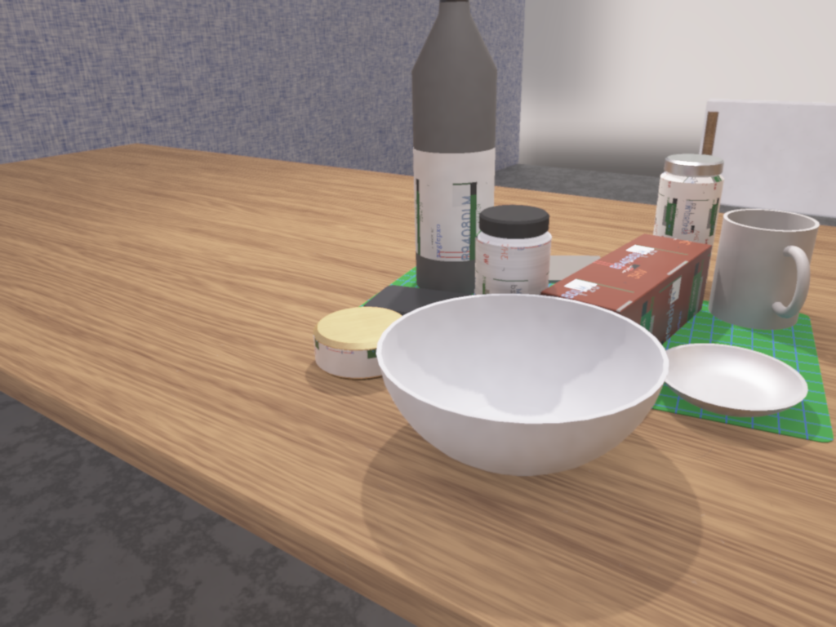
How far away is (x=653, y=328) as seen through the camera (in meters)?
0.57

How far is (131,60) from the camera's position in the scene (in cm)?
260.4

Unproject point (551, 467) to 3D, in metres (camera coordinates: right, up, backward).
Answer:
(0.079, -0.091, -0.385)

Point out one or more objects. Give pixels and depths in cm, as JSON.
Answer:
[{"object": "mug", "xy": [762, 268], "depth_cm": 60.4}]

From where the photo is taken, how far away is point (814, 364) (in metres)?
0.56

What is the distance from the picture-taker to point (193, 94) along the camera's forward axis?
2.86 m

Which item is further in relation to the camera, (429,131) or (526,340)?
(429,131)

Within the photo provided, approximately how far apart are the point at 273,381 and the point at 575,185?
4.43 m

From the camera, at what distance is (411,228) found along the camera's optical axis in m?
0.98

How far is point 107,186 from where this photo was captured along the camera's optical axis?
130.5 cm

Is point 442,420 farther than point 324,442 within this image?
No

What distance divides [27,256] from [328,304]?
47.5cm

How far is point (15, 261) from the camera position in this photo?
869 millimetres

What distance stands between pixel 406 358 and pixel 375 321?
97 mm

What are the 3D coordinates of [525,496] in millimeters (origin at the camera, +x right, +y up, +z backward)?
(67, -115, -409)

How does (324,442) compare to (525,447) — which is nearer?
(525,447)

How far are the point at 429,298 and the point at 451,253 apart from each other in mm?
55

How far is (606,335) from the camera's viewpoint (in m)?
0.49
